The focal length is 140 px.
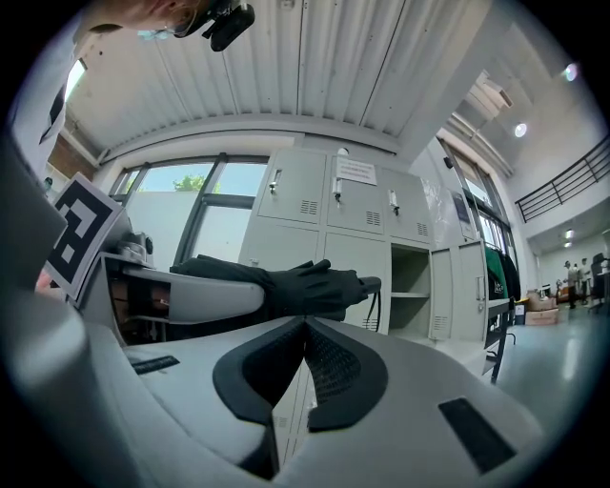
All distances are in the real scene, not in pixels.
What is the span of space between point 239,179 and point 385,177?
1.43 m

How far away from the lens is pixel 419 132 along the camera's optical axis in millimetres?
987

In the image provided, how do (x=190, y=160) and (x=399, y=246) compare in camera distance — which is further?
(x=190, y=160)

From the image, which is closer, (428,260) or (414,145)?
(428,260)

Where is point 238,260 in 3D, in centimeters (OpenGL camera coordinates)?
(-24.4, -6.7, -50.4)

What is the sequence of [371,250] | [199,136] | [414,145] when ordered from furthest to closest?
[199,136]
[414,145]
[371,250]

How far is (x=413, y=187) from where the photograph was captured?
0.67 meters

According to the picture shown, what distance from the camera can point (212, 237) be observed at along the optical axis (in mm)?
1224

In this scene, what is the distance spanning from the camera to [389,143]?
4.238 ft

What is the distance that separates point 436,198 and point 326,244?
0.77 m

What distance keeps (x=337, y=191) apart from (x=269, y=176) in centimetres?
32.1

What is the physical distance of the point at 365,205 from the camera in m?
0.61

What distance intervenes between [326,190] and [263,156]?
135.4 centimetres

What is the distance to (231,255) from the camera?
1191 mm

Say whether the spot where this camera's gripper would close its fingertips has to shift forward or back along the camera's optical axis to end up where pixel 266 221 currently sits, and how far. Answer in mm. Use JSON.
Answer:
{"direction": "forward", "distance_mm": 448}

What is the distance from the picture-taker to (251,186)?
1422 mm

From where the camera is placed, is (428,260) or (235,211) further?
(235,211)

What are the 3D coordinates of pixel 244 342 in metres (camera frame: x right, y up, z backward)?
(-0.032, -0.054, -0.065)

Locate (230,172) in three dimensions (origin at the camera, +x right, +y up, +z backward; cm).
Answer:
(-87.0, 82.6, -147.4)

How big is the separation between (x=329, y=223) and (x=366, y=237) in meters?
0.16

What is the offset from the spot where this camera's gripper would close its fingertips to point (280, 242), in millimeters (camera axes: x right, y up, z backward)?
(-83, 54, -426)

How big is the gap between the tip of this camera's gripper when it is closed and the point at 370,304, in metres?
0.48

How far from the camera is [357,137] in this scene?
51.95 inches

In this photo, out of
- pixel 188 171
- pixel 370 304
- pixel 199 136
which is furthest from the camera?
pixel 188 171

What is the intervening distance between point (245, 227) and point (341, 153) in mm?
999

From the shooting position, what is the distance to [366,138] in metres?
1.31

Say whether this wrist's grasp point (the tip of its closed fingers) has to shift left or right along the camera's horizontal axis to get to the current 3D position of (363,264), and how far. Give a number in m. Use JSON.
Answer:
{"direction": "right", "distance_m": 0.232}
